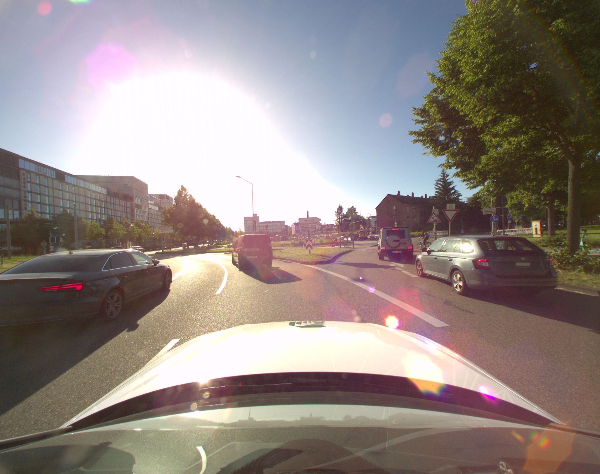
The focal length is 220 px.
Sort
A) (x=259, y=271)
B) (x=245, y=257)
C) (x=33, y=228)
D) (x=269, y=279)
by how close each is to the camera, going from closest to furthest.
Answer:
(x=269, y=279), (x=259, y=271), (x=245, y=257), (x=33, y=228)

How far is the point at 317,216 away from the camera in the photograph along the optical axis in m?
17.5

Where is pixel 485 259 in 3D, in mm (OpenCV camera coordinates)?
(3948, 502, 4882)

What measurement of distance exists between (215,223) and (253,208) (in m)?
44.8

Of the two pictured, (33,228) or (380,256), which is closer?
(380,256)

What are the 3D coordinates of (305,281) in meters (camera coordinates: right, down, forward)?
(0.04, 1.55, 7.63)

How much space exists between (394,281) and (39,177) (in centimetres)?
10890

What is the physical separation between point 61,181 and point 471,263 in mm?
117477

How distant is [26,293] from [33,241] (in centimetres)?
7835

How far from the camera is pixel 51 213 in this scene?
7425 centimetres

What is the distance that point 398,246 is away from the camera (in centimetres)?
1278

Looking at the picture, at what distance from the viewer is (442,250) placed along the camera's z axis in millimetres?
6380

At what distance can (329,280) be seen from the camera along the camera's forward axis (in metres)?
7.59

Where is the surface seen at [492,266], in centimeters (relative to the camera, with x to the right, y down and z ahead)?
(380, 61, 453)

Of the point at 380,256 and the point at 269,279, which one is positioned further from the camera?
the point at 380,256

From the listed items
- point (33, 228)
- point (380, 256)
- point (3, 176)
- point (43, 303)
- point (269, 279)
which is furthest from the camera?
point (3, 176)

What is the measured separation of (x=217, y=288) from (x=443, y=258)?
6564mm

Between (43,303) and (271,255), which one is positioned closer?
(43,303)

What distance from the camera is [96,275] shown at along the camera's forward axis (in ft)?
13.2

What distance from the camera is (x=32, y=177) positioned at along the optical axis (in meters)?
68.3

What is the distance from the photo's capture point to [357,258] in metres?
14.3

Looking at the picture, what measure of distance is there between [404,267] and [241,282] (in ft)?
22.4

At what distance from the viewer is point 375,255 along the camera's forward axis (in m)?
15.7
